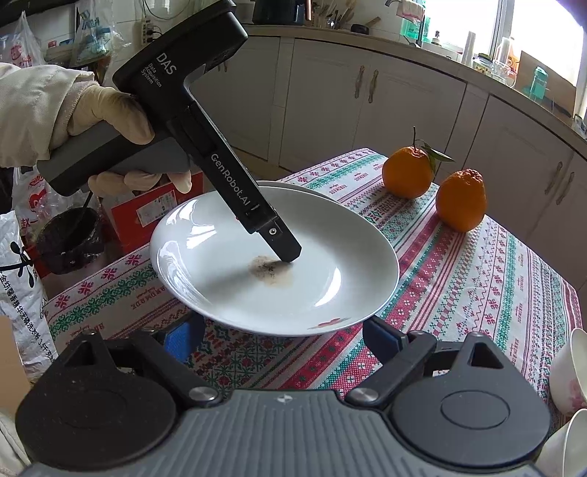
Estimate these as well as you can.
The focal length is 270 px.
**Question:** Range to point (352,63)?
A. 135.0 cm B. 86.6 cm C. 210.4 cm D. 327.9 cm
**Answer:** B. 86.6 cm

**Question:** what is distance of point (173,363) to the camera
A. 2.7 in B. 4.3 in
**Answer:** A. 2.7 in

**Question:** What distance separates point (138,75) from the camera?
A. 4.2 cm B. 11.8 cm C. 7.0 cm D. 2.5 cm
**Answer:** B. 11.8 cm

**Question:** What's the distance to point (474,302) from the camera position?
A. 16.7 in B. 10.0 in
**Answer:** B. 10.0 in

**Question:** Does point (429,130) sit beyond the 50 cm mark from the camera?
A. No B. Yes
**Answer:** B. Yes

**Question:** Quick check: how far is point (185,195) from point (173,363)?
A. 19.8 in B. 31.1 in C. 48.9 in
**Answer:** B. 31.1 in

